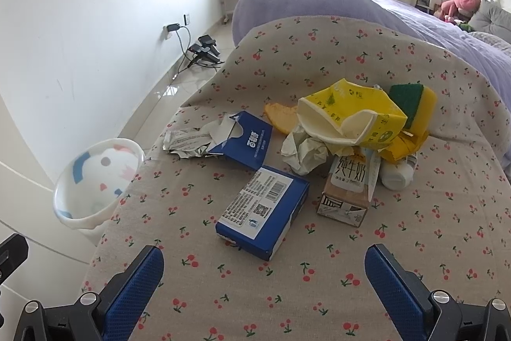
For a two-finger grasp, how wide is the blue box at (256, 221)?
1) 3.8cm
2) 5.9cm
2
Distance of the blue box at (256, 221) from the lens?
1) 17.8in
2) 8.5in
2
